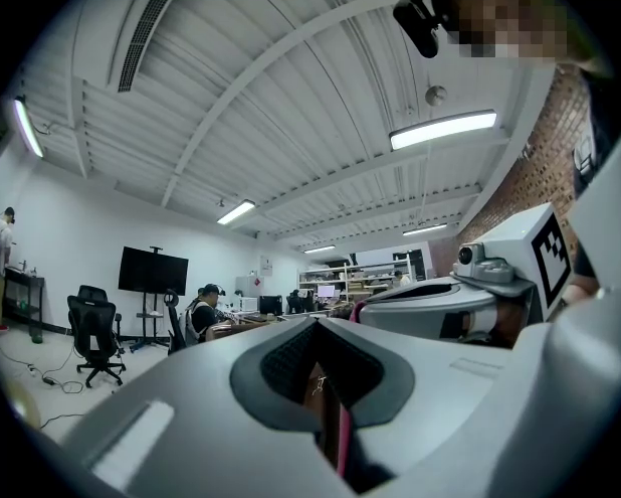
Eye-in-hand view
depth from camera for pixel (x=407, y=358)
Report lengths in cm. I'd say 5 centimetres.
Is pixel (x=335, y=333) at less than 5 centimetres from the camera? No
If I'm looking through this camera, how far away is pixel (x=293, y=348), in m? It's 0.09 metres away.
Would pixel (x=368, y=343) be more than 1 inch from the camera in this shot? Yes
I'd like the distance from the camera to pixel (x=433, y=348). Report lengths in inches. It's roughly 2 inches from the lens.
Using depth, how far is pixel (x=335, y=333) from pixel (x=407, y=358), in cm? Approximately 5 centimetres.
